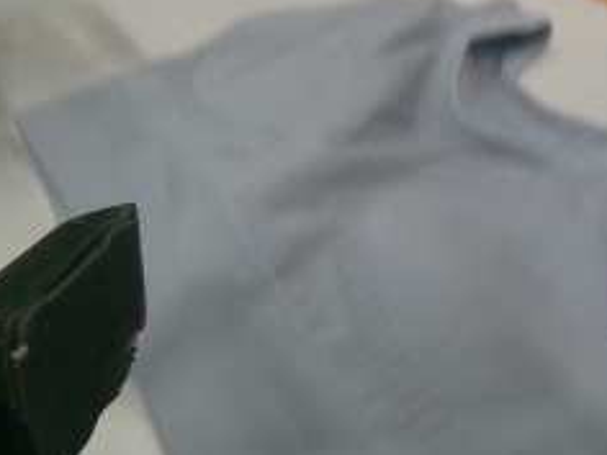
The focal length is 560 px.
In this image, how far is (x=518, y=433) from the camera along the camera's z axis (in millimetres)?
180

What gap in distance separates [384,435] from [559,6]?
0.369 metres

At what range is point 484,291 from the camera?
21.2 cm

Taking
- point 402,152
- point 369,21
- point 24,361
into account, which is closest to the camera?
point 24,361

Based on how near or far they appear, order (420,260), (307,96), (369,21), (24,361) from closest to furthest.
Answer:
1. (24,361)
2. (420,260)
3. (307,96)
4. (369,21)

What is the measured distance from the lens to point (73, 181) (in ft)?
0.933

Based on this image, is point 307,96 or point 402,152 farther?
point 307,96

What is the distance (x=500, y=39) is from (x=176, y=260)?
0.241m

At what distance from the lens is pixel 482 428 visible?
0.597ft

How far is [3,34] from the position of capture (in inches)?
15.55

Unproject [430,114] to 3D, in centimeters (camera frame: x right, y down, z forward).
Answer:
(6.4, -5.7, 27.8)

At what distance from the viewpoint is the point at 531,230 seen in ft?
0.767

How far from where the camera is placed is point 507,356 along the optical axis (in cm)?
19.7

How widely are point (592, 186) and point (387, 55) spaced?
0.395 feet

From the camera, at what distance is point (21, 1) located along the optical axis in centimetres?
43.0

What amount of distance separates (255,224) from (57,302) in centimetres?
15.5

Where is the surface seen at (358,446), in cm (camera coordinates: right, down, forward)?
(1.8, 7.0, 18.1)

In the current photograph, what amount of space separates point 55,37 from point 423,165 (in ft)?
0.942

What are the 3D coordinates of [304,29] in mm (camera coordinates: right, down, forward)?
(1, -113, 315)

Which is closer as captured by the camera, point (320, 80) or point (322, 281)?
point (322, 281)

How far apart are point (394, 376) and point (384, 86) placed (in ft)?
0.468

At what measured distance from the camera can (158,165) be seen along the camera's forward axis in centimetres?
27.0

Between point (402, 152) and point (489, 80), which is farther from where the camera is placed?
point (489, 80)
